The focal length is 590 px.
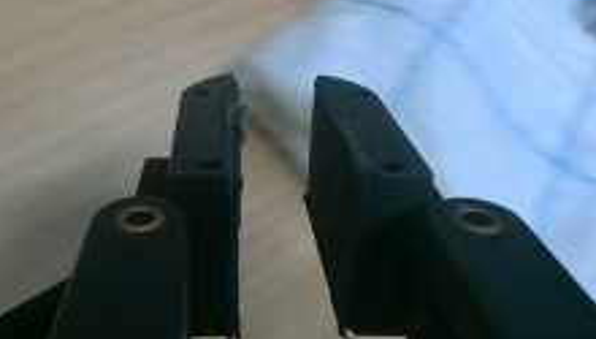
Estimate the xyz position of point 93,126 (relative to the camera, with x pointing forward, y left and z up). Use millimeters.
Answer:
(136, 49, 10)

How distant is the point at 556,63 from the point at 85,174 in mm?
146

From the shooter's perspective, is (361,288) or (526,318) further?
(361,288)

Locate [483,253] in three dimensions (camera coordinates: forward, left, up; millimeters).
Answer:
(65, -19, -8)

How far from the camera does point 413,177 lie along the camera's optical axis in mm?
72

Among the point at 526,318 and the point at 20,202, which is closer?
the point at 526,318

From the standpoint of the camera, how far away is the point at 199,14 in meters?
0.17

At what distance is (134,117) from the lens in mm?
141

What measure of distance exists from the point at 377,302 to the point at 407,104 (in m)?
0.06

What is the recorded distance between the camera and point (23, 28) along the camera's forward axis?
14.2 cm

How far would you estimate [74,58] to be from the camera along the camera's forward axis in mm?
143

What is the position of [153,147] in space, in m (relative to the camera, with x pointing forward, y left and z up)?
(0.139, 0.035, 0.005)

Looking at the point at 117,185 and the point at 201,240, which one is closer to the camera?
the point at 201,240

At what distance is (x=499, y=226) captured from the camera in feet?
0.23

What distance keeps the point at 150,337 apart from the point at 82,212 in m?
0.08

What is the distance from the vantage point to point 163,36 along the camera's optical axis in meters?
0.16

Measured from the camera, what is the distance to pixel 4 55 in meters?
0.14

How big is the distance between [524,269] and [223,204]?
34 millimetres

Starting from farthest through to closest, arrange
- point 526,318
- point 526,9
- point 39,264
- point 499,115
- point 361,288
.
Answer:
1. point 526,9
2. point 499,115
3. point 39,264
4. point 361,288
5. point 526,318

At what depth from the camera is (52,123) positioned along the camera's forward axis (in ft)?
0.43

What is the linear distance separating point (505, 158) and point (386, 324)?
0.07m

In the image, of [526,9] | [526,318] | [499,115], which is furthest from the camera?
[526,9]

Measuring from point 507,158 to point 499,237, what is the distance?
0.249ft
